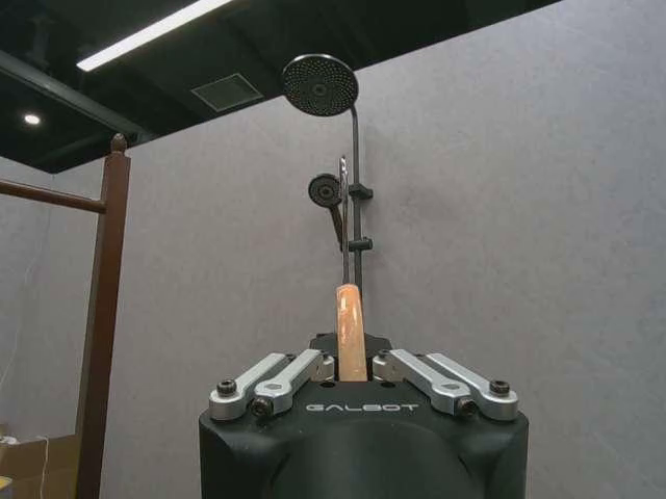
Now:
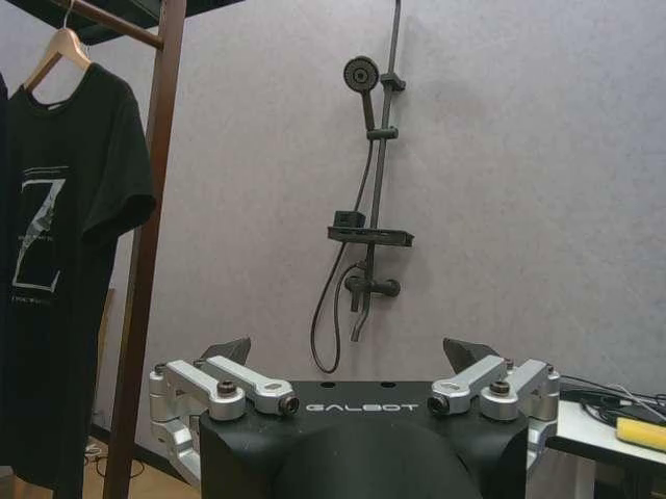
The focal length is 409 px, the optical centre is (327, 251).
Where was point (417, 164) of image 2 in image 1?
[397, 273]
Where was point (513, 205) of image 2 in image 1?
[505, 310]
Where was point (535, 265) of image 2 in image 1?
[542, 376]
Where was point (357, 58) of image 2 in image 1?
[320, 176]
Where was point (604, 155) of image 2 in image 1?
[589, 250]
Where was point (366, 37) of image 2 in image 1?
[328, 150]
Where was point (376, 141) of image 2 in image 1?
[350, 253]
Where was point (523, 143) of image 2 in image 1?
[503, 244]
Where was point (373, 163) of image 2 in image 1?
[350, 275]
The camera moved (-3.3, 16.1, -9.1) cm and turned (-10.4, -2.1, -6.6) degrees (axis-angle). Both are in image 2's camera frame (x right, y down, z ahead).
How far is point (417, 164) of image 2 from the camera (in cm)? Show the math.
Same point in image 1: (397, 273)
Lens distortion: small
With the camera's turn undone = (397, 273) rotated by (10.4, 2.1, 6.6) degrees = (414, 207)
Shift in y = 207 − 164 = 43 px
Pixels from centre = 207 − 251 = -44 px
Depth = (focal length × move down − pixels from centre × move ahead) / shift = (409 × 16.1 − (-44) × (-9.1)) / 43 = (6584.9 − 400.4) / 43 = 6184.5 / 43 = 143.8 cm
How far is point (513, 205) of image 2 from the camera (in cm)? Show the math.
Same point in image 1: (505, 310)
Lens distortion: small
With the camera's turn undone = (505, 310) rotated by (10.4, 2.1, 6.6) degrees = (517, 257)
Shift in y = 257 − 205 = 52 px
Pixels from centre = 257 − 251 = 6 px
Depth = (focal length × move down − pixels from centre × move ahead) / shift = (409 × 16.1 − 6 × (-9.1)) / 52 = (6584.9 − (-54.6)) / 52 = 6639.5 / 52 = 127.7 cm
